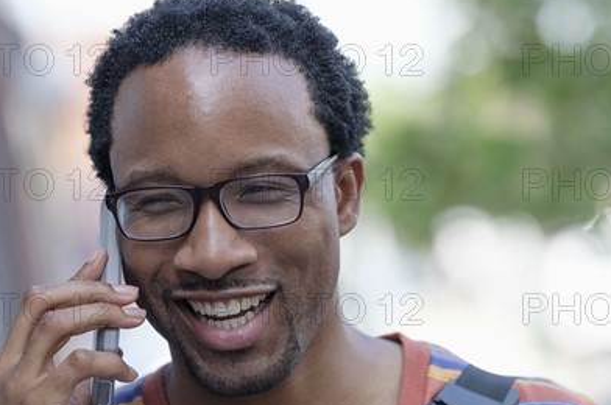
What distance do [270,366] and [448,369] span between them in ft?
1.52

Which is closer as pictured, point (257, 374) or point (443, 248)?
point (257, 374)

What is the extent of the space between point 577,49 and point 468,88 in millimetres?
2198

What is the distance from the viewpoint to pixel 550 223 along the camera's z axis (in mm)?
12656

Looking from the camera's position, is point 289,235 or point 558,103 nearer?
point 289,235

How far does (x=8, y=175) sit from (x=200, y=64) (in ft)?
26.7

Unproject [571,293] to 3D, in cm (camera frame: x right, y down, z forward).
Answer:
(281, 96, 1376)

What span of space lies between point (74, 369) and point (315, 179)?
596 millimetres

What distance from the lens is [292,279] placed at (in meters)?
2.55

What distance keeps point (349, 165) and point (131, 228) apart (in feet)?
1.66

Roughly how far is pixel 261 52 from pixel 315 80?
15cm

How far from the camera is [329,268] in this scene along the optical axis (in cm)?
262

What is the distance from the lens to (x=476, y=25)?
11180mm

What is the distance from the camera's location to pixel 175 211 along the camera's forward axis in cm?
254

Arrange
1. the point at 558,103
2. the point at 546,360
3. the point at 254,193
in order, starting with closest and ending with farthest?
the point at 254,193 → the point at 558,103 → the point at 546,360

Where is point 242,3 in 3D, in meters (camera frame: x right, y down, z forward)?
(-0.13, -0.42, 2.80)

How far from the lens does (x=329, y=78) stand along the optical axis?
111 inches

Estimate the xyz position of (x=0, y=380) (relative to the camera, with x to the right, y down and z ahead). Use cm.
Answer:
(-55, 32, 239)

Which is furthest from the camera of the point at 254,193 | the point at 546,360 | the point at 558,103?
the point at 546,360

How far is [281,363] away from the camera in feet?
8.46

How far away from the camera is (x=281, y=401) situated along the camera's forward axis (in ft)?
9.04

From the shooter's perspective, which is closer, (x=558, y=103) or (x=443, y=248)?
(x=558, y=103)

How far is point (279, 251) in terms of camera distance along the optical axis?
2.53m
